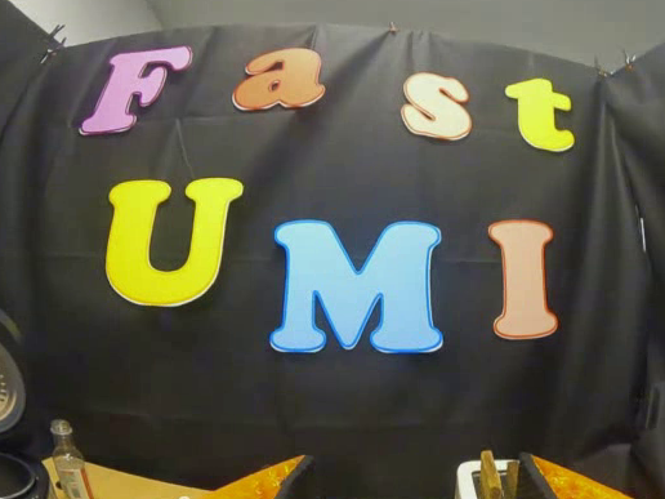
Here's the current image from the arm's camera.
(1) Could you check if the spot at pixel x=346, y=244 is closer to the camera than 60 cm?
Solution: No.
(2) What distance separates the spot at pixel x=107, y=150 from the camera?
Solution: Close to 91.1 cm.
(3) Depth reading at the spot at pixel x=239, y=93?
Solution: Somewhere near 98.5 cm.
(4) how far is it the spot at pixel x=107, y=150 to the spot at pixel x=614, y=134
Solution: I get 137.7 cm.
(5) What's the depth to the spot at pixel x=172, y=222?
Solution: The spot at pixel x=172, y=222 sits about 90.6 cm away.
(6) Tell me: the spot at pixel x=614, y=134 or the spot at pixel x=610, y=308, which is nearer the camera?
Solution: The spot at pixel x=610, y=308 is nearer.
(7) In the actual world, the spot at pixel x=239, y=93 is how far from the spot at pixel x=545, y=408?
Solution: That's roughly 113.3 cm.
